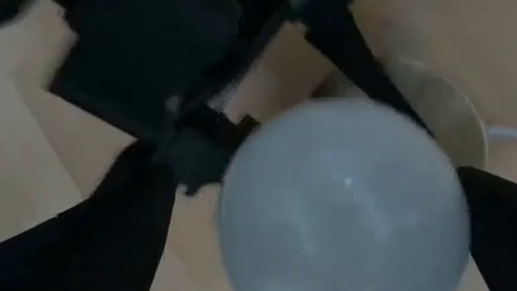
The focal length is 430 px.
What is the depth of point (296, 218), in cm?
9.2
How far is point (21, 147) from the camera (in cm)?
31.7
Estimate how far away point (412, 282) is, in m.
0.090
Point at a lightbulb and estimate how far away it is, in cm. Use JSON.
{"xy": [346, 228], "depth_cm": 9.0}
